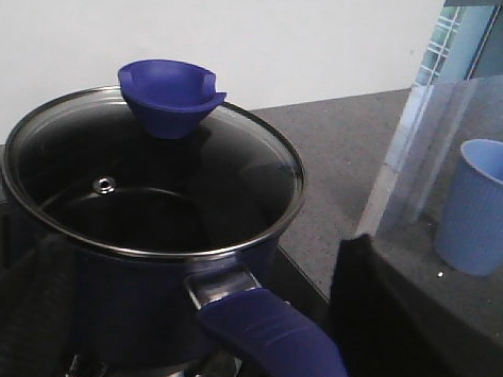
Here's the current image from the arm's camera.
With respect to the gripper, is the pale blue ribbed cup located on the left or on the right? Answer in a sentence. For the pale blue ribbed cup, it's right.
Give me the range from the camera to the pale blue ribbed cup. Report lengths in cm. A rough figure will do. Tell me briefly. 43 centimeters, roughly.
